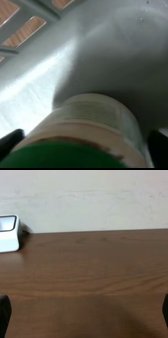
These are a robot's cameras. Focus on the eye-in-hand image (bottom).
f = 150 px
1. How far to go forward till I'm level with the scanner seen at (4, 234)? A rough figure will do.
14 in
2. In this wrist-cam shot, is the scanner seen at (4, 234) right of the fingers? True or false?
false
